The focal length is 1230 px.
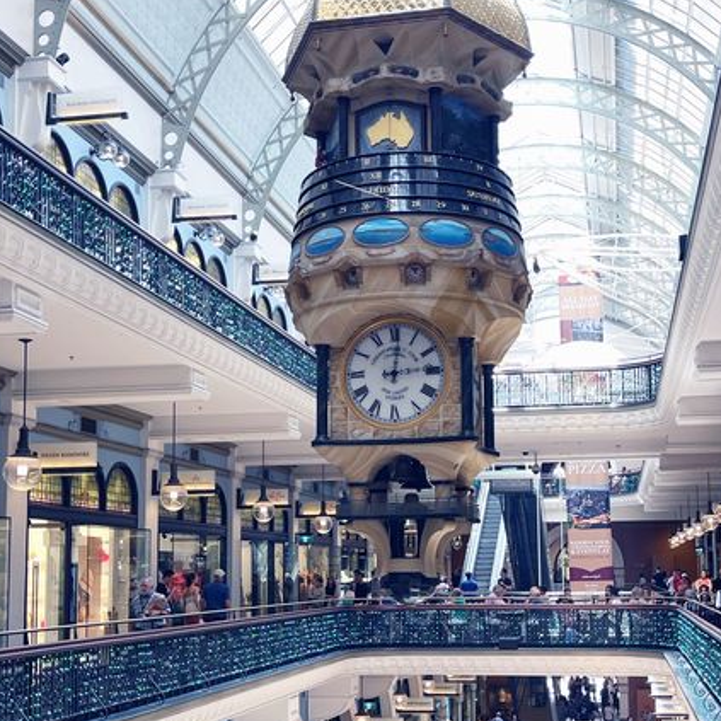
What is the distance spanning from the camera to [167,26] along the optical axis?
1964cm

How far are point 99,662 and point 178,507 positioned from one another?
5772 millimetres

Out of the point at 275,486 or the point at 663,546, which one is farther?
the point at 663,546

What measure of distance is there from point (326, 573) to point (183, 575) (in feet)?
50.6

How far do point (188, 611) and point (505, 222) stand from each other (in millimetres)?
7577

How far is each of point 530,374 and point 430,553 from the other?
13271mm

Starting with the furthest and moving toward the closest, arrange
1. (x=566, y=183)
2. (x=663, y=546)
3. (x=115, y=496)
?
1. (x=663, y=546)
2. (x=566, y=183)
3. (x=115, y=496)

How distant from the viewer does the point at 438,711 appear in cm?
3668

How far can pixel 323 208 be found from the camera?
1220cm

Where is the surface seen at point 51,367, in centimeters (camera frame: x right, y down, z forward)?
(-375, 9, 1501)

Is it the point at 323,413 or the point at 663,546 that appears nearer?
the point at 323,413

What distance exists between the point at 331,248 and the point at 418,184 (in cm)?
107

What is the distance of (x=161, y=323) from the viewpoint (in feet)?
43.0

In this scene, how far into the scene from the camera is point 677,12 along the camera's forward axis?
26255mm

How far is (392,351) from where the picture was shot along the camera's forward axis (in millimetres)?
12632

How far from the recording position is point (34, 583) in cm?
1653

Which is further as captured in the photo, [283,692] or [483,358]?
[283,692]

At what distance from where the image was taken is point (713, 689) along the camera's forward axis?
12908 millimetres

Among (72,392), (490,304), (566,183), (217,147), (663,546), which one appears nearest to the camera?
(490,304)

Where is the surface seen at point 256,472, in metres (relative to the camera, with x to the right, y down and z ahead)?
(-2.33, 2.52, 27.42)

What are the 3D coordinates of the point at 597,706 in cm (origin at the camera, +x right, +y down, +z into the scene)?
(898, 1311, 4584)

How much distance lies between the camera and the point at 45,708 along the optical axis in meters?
10.3

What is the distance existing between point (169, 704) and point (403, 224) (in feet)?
18.3
